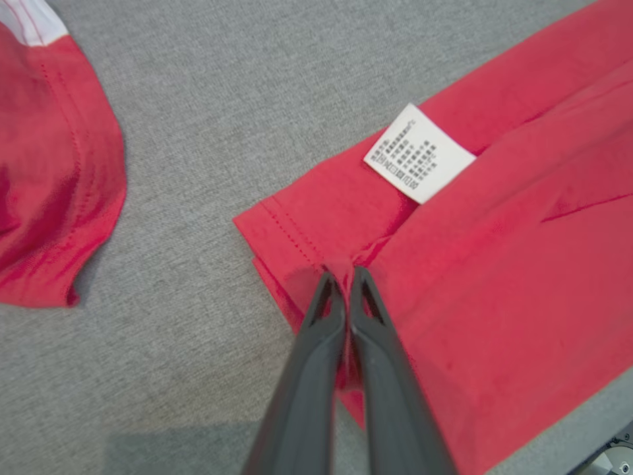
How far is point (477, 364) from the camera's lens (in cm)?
12.8

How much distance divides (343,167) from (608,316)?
13.8 centimetres

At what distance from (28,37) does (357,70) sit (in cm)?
13.2

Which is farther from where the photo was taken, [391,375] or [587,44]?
[587,44]

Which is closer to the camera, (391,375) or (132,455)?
(391,375)

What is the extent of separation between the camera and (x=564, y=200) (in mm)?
139

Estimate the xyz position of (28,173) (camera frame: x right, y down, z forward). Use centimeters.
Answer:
(-9.0, -2.0, 10.8)

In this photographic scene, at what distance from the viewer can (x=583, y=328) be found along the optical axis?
13.2 cm

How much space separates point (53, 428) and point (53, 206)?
0.080 meters

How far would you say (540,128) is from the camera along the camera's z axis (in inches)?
5.29

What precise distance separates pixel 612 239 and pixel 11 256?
0.241 metres

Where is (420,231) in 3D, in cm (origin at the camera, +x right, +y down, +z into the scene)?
(4.0, -0.2, 12.4)

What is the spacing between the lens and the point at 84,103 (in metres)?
0.130

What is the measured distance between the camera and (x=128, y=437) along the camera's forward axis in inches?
4.90

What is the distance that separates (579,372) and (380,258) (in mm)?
108

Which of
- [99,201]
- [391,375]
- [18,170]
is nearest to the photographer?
[391,375]

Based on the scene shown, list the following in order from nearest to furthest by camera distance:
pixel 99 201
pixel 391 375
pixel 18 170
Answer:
pixel 391 375, pixel 18 170, pixel 99 201

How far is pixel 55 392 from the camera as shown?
12.6 cm

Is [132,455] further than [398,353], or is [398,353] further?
[132,455]

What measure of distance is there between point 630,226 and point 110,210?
0.745 feet

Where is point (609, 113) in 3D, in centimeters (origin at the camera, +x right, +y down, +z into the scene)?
(14.1, -6.0, 13.8)

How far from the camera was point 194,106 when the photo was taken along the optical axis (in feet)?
0.456

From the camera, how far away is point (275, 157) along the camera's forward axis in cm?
13.6
